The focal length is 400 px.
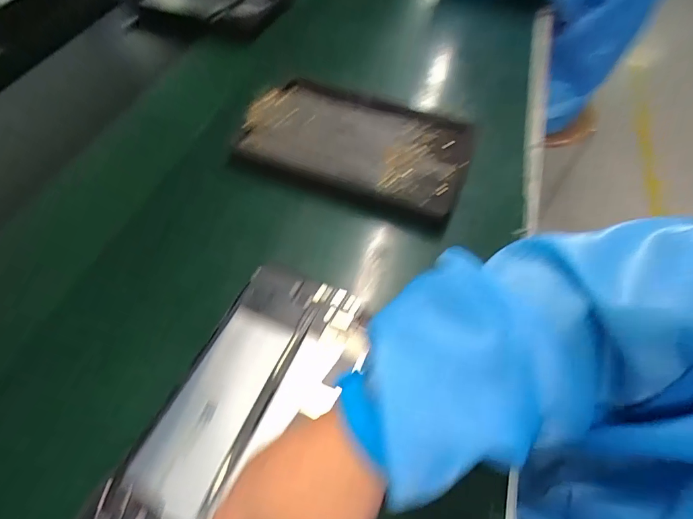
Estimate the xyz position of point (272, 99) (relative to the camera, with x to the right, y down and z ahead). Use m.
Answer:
(-0.088, -0.192, 0.473)

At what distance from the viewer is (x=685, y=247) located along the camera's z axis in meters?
0.197

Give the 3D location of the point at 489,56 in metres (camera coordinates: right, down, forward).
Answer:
(0.194, -0.275, 0.537)

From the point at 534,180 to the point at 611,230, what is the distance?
0.244 meters

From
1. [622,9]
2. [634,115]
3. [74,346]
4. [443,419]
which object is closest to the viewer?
[443,419]

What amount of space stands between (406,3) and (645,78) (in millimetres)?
1109

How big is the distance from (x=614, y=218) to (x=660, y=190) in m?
0.222

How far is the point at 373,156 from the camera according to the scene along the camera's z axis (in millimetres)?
430

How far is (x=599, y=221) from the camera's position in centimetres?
201.9

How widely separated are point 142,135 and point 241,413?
376mm

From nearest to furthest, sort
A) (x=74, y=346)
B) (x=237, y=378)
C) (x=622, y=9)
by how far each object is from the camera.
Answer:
(x=237, y=378)
(x=74, y=346)
(x=622, y=9)

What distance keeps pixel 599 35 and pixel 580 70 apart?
7.9 cm

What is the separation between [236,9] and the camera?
600mm

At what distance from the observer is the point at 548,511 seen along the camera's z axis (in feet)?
0.863

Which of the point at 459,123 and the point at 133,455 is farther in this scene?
the point at 459,123

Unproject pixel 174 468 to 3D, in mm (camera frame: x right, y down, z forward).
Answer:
(-111, 136, 257)

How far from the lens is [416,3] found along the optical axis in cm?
74.5

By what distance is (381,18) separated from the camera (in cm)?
89.1

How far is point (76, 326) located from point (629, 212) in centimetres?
235.8

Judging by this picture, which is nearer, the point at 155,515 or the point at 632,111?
the point at 155,515

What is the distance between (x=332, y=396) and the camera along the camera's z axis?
27.8 cm

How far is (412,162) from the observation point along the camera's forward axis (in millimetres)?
429
